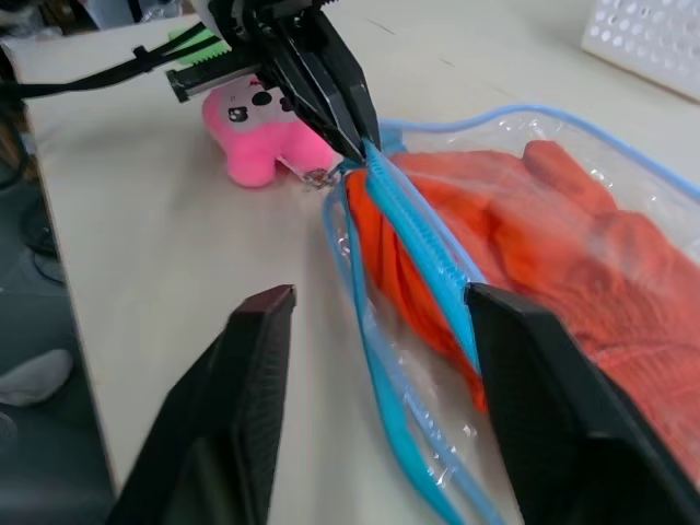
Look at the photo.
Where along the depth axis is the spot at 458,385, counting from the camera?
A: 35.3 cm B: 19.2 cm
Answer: B: 19.2 cm
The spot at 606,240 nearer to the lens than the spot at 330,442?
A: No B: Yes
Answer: A: No
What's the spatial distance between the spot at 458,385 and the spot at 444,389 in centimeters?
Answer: 0.7 cm
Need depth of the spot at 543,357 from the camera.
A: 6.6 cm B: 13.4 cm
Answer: A: 6.6 cm
